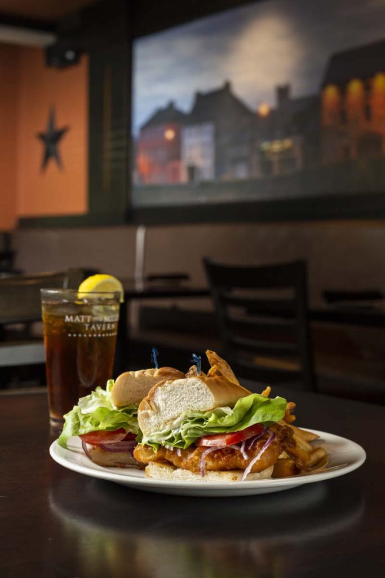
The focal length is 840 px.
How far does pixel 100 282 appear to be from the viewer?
3.75 feet

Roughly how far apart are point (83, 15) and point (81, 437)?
7129 millimetres

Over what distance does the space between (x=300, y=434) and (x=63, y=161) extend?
7.47m

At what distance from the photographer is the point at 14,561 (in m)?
0.57

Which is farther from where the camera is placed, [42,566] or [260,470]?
[260,470]

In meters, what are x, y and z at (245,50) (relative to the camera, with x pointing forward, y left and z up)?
(5.70, -0.36, 1.62)

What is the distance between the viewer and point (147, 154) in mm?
6695

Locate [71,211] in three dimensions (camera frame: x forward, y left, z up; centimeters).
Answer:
(789, 114, 73)

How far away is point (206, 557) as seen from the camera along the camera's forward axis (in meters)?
0.58

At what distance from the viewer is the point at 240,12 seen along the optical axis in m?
5.73

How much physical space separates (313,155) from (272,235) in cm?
55

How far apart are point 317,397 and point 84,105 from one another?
6.68 m

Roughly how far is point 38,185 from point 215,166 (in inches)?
125

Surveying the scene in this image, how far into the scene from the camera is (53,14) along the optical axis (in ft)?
25.4

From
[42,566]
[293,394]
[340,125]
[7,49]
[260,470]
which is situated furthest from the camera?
[7,49]

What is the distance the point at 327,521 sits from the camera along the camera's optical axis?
2.18 ft

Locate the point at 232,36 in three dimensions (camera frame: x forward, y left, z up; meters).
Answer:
(5.81, -0.28, 1.75)

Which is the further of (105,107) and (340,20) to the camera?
(105,107)

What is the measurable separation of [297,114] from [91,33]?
284 centimetres

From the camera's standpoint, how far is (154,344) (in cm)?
519

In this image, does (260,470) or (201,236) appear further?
(201,236)

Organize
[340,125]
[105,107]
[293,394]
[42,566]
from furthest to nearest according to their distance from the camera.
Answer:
[105,107]
[340,125]
[293,394]
[42,566]

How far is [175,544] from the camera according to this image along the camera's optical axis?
0.61 metres
